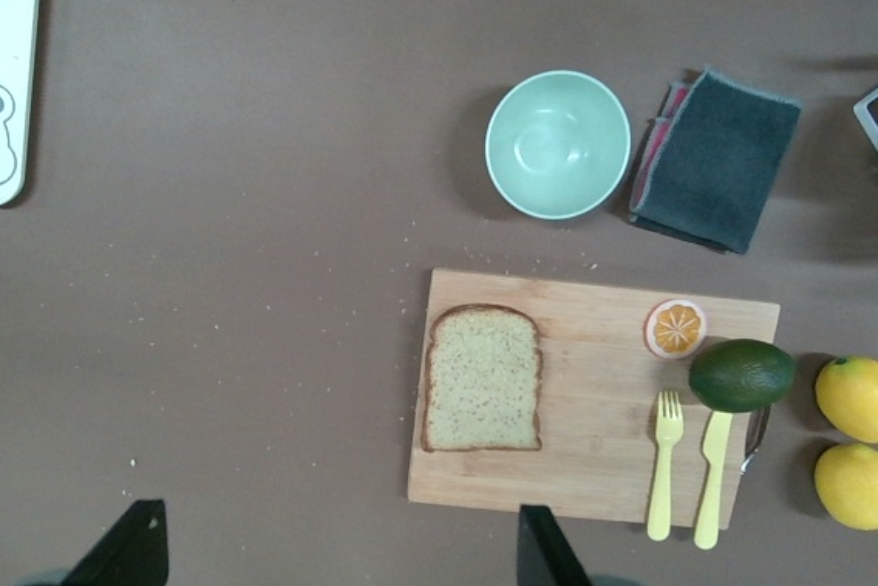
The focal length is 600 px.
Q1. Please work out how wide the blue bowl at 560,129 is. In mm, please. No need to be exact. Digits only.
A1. 118

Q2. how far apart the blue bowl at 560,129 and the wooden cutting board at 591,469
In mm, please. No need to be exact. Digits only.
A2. 331

